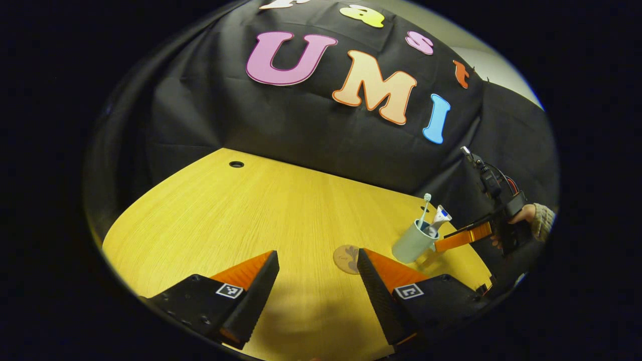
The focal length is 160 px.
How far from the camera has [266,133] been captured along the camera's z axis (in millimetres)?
564

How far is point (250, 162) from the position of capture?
0.55 m

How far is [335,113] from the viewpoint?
55.4 centimetres

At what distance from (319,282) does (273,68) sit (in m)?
0.70

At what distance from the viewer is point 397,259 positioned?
32.6 cm

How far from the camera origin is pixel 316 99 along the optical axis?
51.1 cm

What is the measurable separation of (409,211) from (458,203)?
0.51 m

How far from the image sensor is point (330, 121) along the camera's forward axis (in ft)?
1.87

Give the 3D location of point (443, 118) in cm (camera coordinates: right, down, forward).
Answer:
(63.7, -39.4, 59.4)

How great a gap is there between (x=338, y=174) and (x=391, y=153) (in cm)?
27.0

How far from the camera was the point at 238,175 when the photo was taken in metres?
0.44

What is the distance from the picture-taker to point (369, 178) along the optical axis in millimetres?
733

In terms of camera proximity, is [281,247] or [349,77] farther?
[349,77]

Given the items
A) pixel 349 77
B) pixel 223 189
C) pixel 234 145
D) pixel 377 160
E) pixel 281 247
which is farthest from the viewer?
pixel 377 160

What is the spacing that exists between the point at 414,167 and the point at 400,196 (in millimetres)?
184

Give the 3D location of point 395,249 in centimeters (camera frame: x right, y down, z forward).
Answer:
(18.6, 18.6, 34.1)

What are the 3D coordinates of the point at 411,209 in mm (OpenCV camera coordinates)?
(405, 132, 636)

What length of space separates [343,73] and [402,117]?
32.6cm

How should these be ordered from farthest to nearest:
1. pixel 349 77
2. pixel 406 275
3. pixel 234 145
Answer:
pixel 234 145, pixel 349 77, pixel 406 275

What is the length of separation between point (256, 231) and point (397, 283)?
26.5cm

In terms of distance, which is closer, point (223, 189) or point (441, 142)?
point (223, 189)

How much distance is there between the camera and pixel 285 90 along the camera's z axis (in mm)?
475
